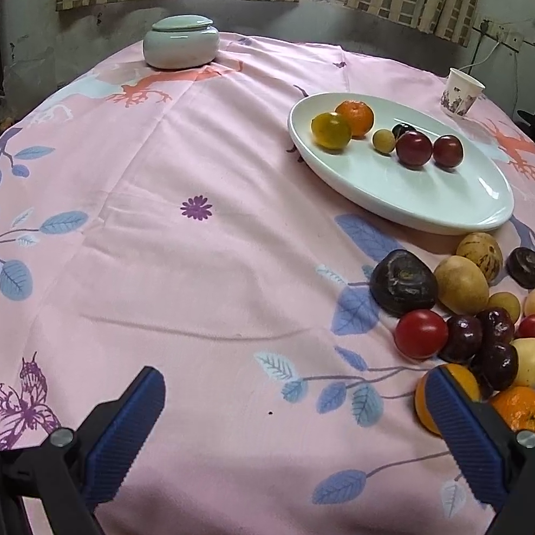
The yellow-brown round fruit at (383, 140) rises 2.8 centimetres from the table.
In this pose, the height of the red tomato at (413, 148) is 4.2 centimetres.
